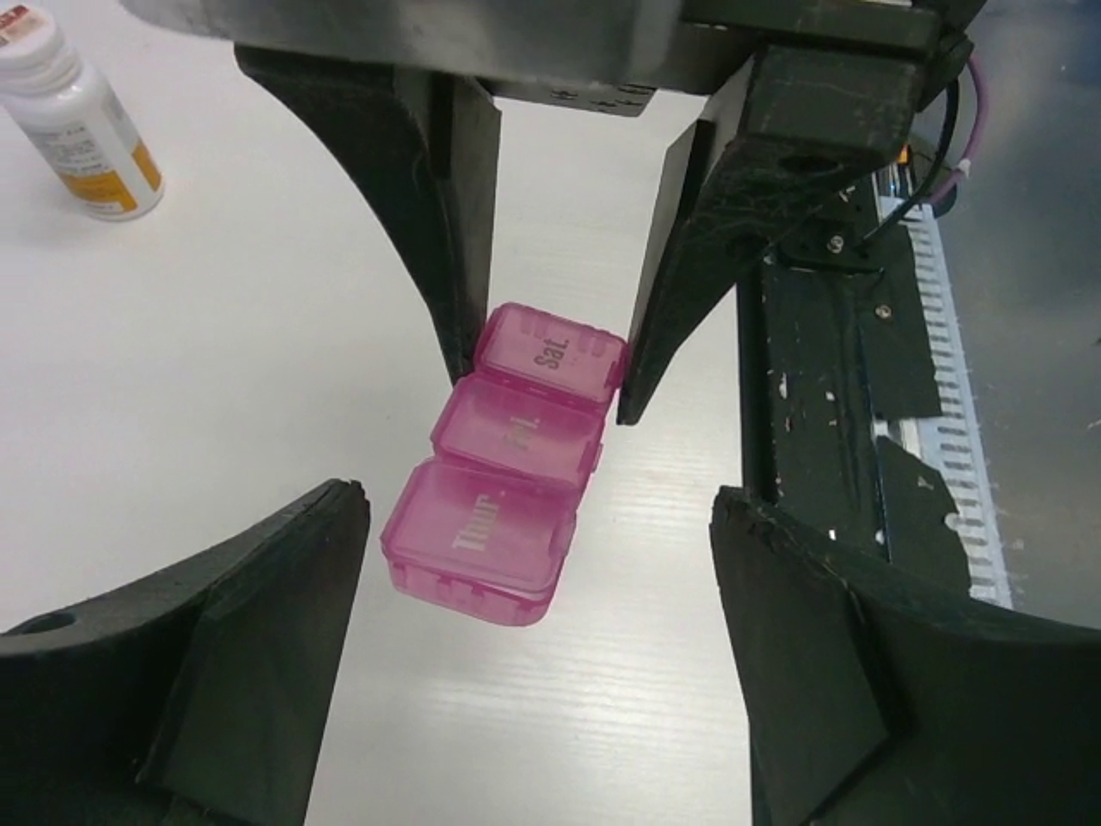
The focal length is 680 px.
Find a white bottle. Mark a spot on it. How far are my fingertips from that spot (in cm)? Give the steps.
Where the fingertips would meet: at (536, 499), depth ≈ 14.9 cm
White bottle: at (78, 121), depth ≈ 34.5 cm
Forward = object depth - fingertip depth = 34.5 - 14.9 = 19.6 cm
Right of the fingertips ≈ -24.2 cm
Down from the fingertips ≈ -17.1 cm
Total distance = √(forward² + right² + down²) = √(19.6² + (-24.2)² + (-17.1)²) = 35.5 cm
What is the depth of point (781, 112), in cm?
8.8
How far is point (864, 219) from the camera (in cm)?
45.3
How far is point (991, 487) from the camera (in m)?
0.384
